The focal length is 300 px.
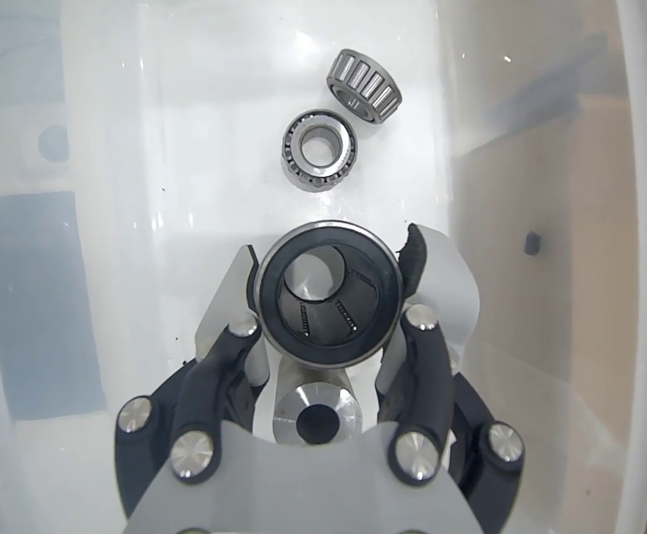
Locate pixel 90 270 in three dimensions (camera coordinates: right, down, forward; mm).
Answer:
(-124, 2, 152)

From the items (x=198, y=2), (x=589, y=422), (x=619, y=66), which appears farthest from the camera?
(x=198, y=2)

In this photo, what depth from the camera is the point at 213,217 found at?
155 millimetres

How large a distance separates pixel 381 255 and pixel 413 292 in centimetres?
1.7

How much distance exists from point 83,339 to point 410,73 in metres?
0.229

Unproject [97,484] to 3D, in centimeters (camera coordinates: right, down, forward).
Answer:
(-13.1, 12.6, 16.6)

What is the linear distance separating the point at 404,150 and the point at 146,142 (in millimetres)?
137

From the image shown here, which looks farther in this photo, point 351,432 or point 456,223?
point 456,223

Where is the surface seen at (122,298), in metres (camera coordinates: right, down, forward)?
(-0.107, 0.017, 0.155)

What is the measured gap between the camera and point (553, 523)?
0.117 metres

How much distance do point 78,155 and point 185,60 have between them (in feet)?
0.247

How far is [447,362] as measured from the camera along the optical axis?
77 millimetres

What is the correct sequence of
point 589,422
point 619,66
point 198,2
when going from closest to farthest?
point 619,66
point 589,422
point 198,2

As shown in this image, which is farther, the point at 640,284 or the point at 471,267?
the point at 471,267

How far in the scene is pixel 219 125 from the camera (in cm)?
15.0

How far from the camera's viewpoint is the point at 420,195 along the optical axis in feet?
0.530

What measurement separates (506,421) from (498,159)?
126mm

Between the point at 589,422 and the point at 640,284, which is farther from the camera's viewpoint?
the point at 589,422

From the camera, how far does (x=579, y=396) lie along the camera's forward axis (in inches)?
4.08

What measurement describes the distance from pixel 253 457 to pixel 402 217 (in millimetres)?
135

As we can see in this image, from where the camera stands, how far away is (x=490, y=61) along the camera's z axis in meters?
0.124

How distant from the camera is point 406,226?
6.42 inches

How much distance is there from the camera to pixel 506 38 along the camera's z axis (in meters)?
0.112
